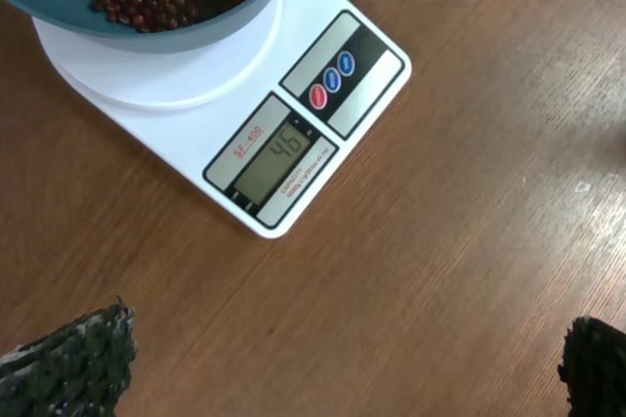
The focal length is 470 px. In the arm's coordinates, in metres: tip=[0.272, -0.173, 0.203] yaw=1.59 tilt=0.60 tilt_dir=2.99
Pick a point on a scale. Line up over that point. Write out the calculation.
Scale: pixel (256, 107)
Where the gripper would land: (315, 270)
Offset right in the image: about -0.040 m
Offset up in the image: about 0.101 m
Image right, in the arm's axes = (cos(yaw), sin(yaw)) = (cos(1.59), sin(1.59)) = (-0.019, 1.000)
Image up, in the arm's axes = (-sin(yaw), cos(yaw)) = (-1.000, -0.019)
Move = offset right * image right + offset up * image up = -0.040 * (-0.019, 1.000) + 0.101 * (-1.000, -0.019) = (-0.100, -0.042) m
New position = tip + move = (0.272, -0.173) + (-0.100, -0.042) = (0.172, -0.215) m
Distance to move = sqrt((-0.100)^2 + (-0.042)^2) = 0.108 m
Already lined up (within 0.02 m)? 0.108 >= 0.02, so no
